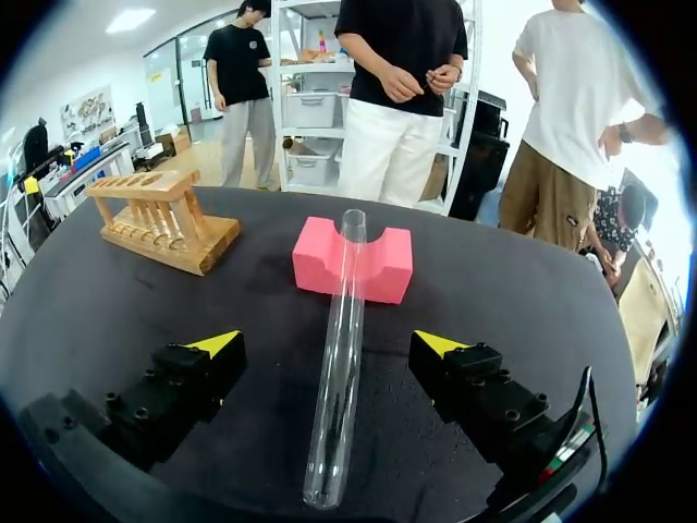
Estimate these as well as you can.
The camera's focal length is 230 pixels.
depth reading for the dark table at (x=522, y=294): 0.17 m
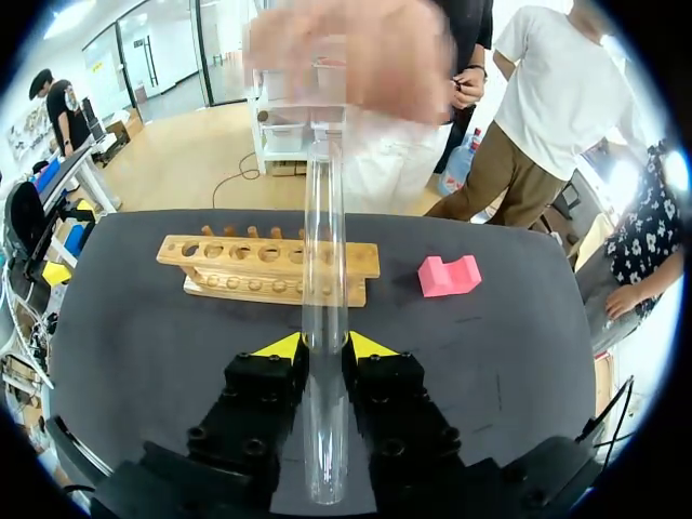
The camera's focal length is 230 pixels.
depth reading for the wooden rack at (x=271, y=271): 0.21 m
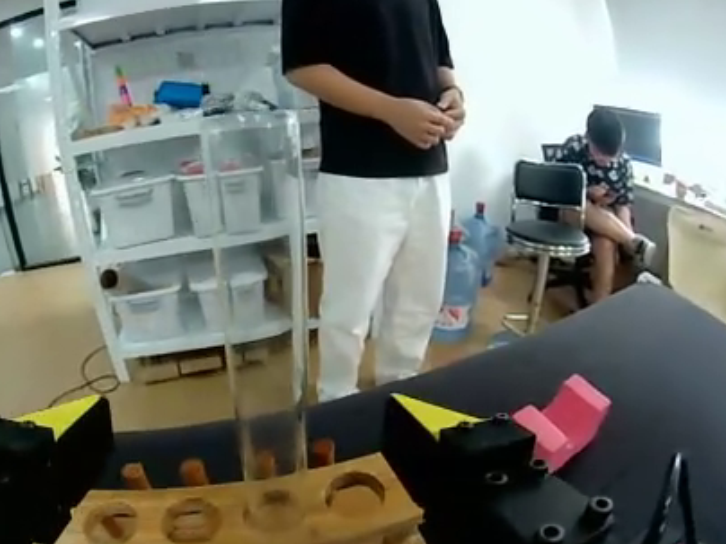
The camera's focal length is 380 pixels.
depth reading for the surface at (x=150, y=336): 1.32 m
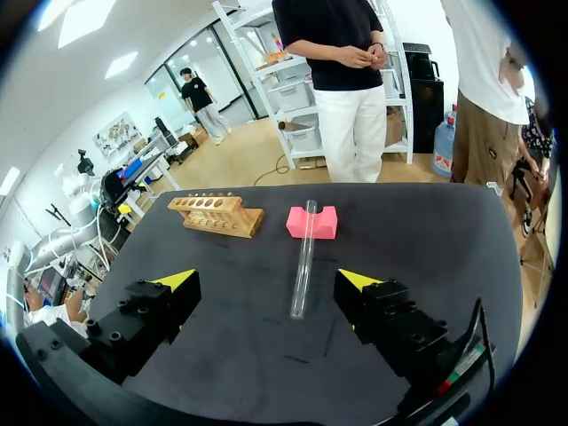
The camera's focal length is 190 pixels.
depth reading for the pink notched block at (x=326, y=226): 0.29 m
